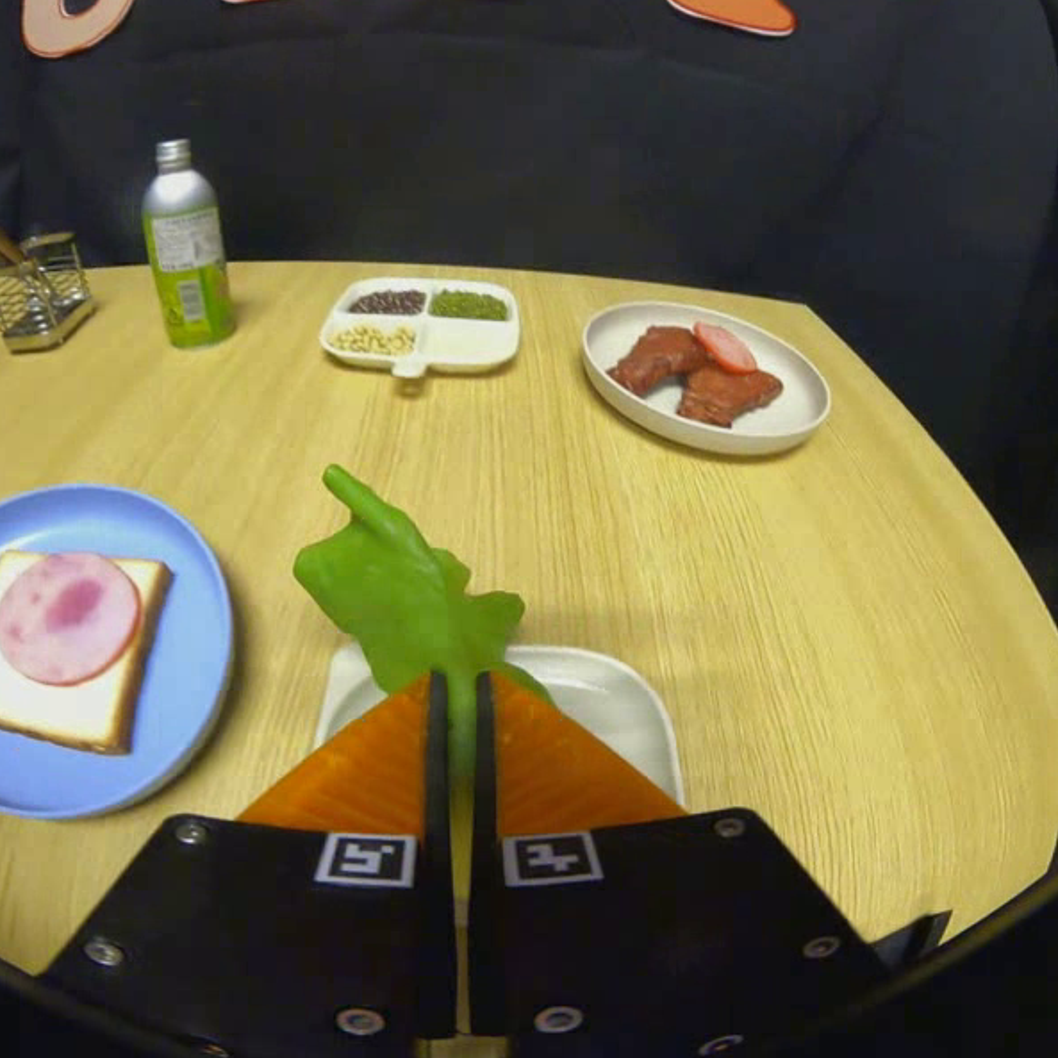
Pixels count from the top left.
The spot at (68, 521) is 0.02 m above the table.
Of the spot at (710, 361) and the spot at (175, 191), the spot at (710, 361) is lower.
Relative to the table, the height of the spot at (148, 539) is 0.02 m.
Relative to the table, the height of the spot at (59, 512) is 0.03 m.
